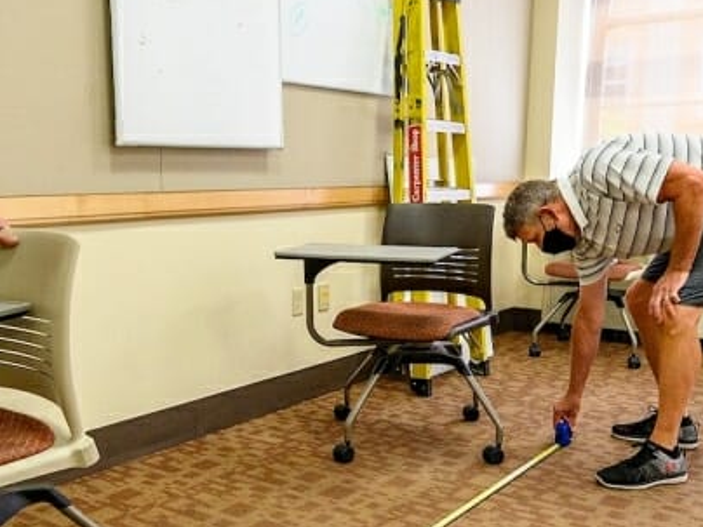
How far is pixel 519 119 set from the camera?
5176 millimetres

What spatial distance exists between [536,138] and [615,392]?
76.2 inches

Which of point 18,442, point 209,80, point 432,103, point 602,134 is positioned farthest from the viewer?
point 602,134

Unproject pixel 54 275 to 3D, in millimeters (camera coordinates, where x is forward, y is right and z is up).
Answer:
(1387, -527, -21)

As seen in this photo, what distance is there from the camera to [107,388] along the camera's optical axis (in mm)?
2506

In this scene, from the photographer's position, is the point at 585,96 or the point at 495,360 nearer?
the point at 495,360

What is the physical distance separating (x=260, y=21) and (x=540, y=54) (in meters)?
2.55

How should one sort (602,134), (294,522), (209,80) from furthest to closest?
(602,134) > (209,80) > (294,522)

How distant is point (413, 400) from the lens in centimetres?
350

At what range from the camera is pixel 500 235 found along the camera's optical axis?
16.1ft

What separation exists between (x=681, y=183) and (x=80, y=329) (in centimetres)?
178

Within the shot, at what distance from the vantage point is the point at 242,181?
3.06 m

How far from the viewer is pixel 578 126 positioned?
5355 millimetres

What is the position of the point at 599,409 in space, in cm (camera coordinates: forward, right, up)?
(350, 96, -60)

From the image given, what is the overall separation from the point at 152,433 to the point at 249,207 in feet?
3.00

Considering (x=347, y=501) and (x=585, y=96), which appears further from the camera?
(x=585, y=96)

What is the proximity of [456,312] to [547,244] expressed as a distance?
17.2 inches

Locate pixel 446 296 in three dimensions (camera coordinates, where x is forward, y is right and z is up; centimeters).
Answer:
(410, 42, -17)

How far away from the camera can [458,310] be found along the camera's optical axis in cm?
303

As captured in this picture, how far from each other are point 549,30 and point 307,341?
268 centimetres

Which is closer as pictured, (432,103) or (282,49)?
(282,49)

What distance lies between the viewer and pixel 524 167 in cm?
529

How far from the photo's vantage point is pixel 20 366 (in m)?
1.46
